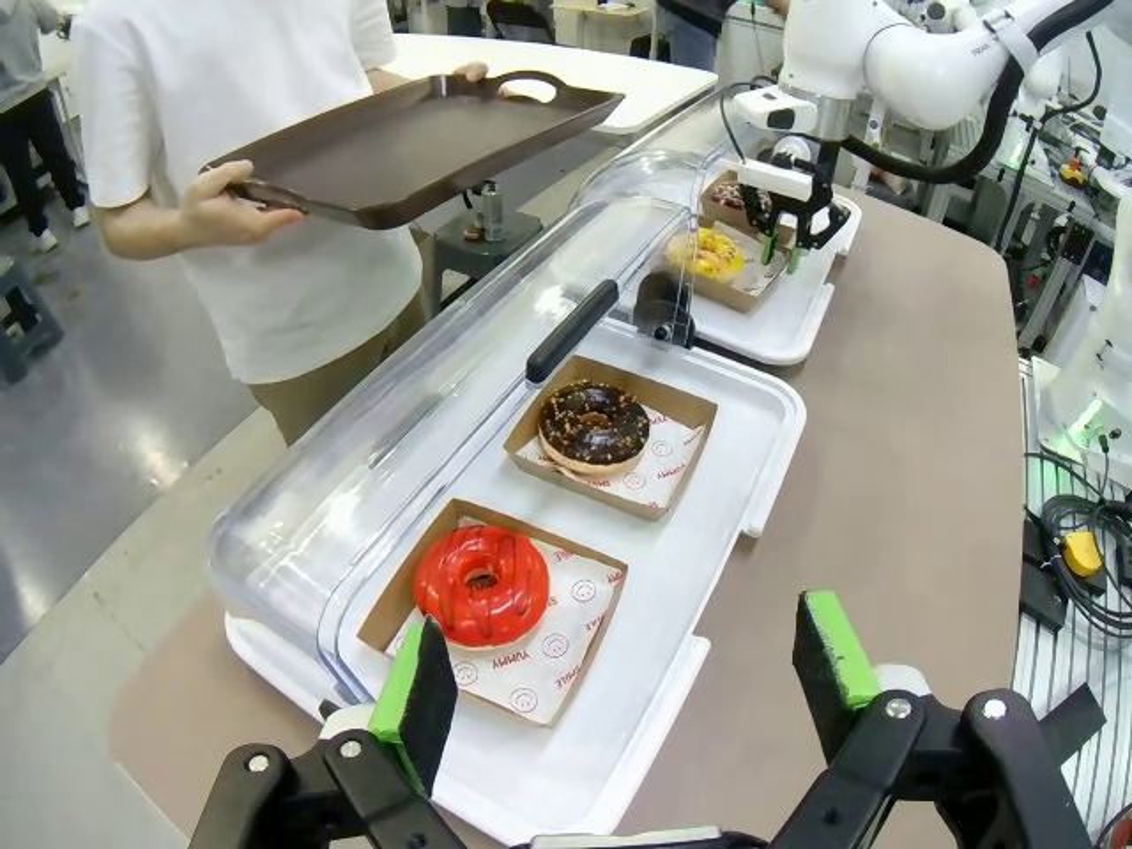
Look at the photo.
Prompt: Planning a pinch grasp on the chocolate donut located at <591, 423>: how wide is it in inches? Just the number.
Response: 3.5

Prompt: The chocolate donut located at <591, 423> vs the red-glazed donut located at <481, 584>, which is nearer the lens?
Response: red-glazed donut

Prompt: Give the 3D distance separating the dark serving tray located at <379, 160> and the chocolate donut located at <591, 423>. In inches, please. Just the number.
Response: 12.7

